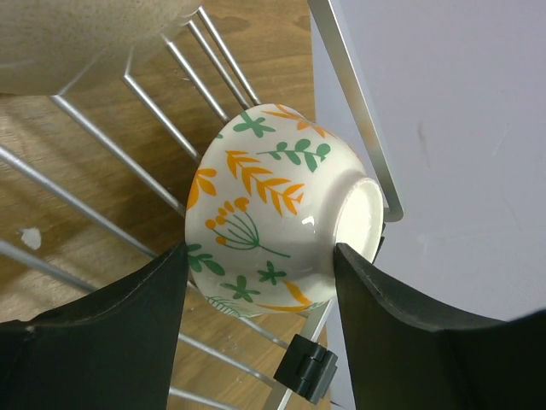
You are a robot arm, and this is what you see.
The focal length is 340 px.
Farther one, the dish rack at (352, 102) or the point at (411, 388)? the dish rack at (352, 102)
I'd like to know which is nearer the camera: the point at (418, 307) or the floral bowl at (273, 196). The point at (418, 307), I think.
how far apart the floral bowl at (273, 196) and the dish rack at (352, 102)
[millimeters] Close to 65 mm.
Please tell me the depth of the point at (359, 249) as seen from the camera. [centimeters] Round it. 17 cm, roughly.
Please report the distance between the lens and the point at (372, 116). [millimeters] The point at (372, 116) sits about 165 mm away.
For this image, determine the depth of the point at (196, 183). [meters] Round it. Its depth is about 0.14 m.
